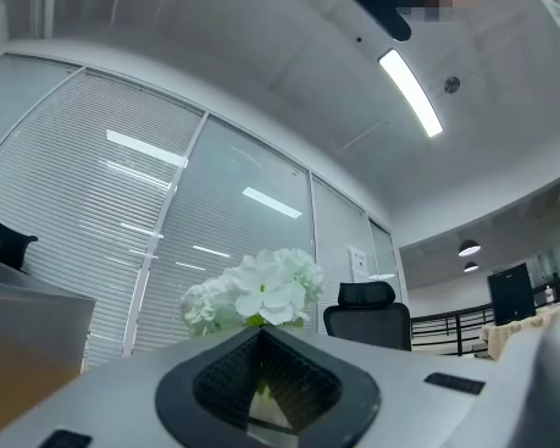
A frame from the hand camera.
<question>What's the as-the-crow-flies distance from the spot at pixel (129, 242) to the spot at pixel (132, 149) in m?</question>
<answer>Going straight from the spot at pixel (129, 242) to the spot at pixel (132, 149) covers 0.53 m.</answer>
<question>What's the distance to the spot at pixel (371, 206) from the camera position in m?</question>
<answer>The camera depth at the spot at pixel (371, 206) is 2.57 m.</answer>
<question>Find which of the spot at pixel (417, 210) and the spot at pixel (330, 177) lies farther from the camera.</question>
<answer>Of the pair the spot at pixel (417, 210) and the spot at pixel (330, 177), the one farther out is the spot at pixel (417, 210).</answer>
